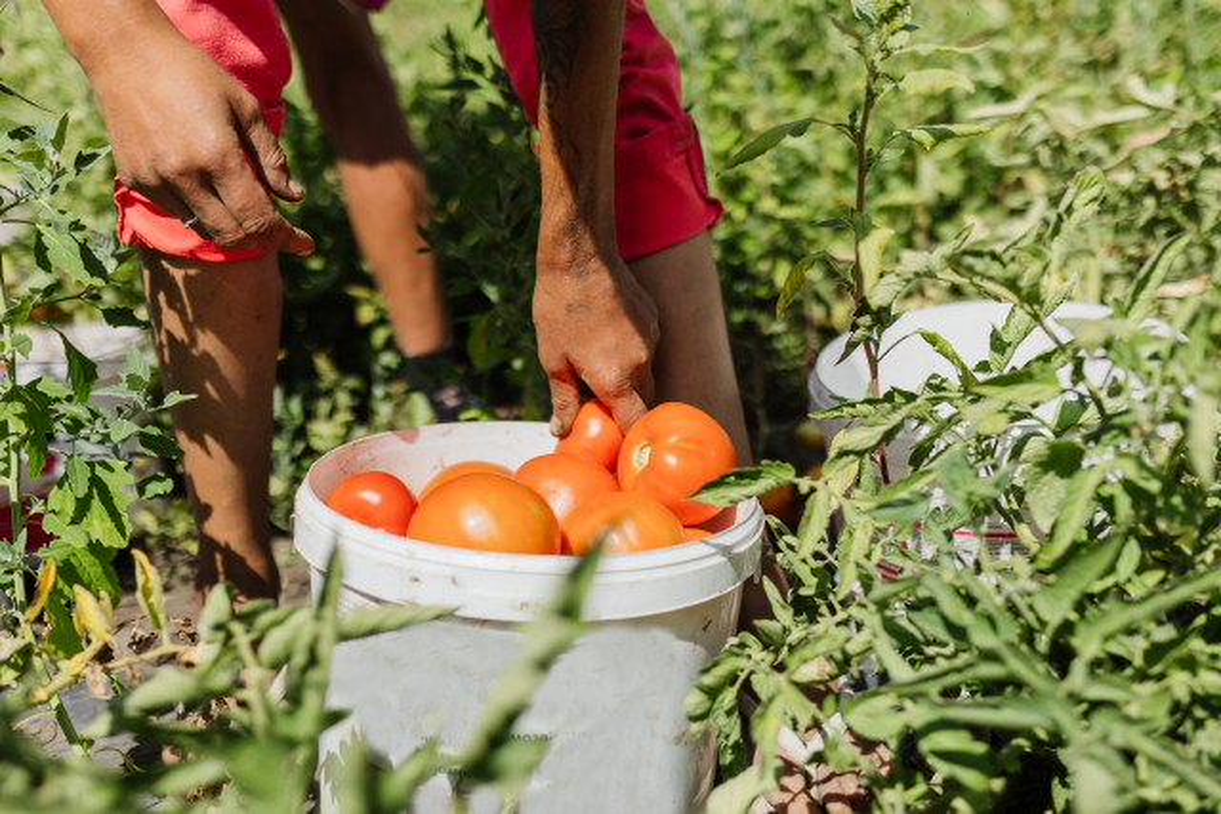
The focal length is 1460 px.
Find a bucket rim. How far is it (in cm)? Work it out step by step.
Position in the image: (517, 570)
Opposite edges: (292, 536), (750, 574)
Span in the image = √((750 − 292)² + (574 − 536)²) = 460 px
Real span ≈ 27.8 cm
Distance from the camera = focal length × real span / span in the image = 1460 × 27.8 / 460 = 88.2 cm
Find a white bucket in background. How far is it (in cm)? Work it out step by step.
Position in the image: (924, 366)
Opposite edges: (813, 408), (1164, 328)
Span in the image = √((1164 − 813)² + (408 − 328)²) = 360 px
Real span ≈ 31.8 cm
Distance from the camera = focal length × real span / span in the image = 1460 × 31.8 / 360 = 129.0 cm
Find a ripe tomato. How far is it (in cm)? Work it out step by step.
Position in the image: (487, 515)
Opposite edges: (416, 509), (558, 523)
Span in the image = √((558 − 416)² + (523 − 509)²) = 143 px
Real span ≈ 9.0 cm
Distance from the camera = focal length × real span / span in the image = 1460 × 9.0 / 143 = 91.9 cm
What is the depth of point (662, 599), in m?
0.881
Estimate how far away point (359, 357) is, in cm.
169.5
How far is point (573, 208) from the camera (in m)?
1.073
